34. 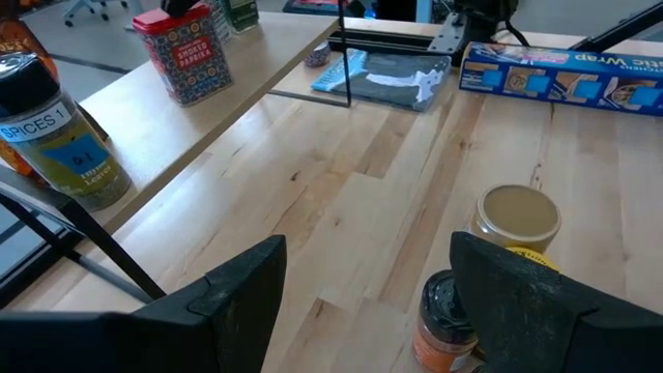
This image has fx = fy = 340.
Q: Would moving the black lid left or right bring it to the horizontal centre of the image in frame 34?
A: Right
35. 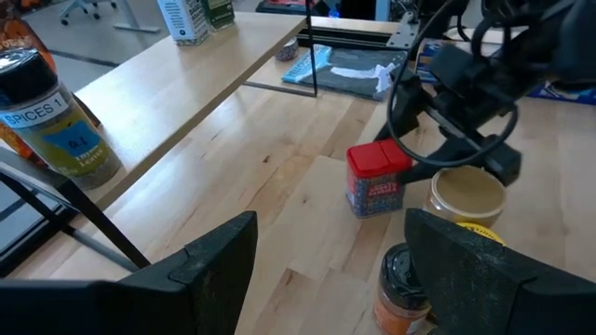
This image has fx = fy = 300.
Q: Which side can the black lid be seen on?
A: Left
